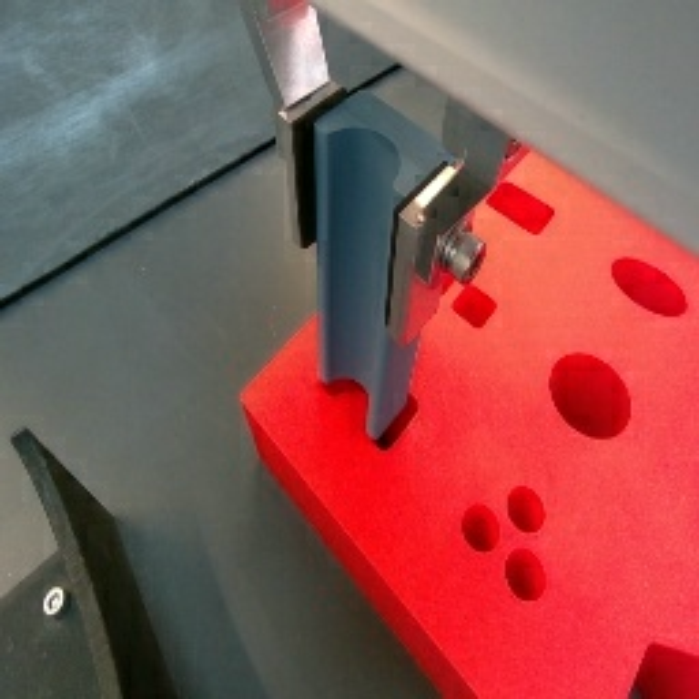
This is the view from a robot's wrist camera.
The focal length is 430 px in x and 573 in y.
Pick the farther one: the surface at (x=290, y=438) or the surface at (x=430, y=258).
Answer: The surface at (x=290, y=438)
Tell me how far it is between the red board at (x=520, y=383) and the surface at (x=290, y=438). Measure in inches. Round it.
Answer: 4 inches
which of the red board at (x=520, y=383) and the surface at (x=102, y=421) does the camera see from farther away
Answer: The surface at (x=102, y=421)
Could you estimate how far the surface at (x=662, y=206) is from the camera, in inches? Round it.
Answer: 2 inches
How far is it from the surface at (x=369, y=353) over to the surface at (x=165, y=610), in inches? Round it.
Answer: 6 inches
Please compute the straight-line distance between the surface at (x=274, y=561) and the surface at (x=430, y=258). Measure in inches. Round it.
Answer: 6 inches
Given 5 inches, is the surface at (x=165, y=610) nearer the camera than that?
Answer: No
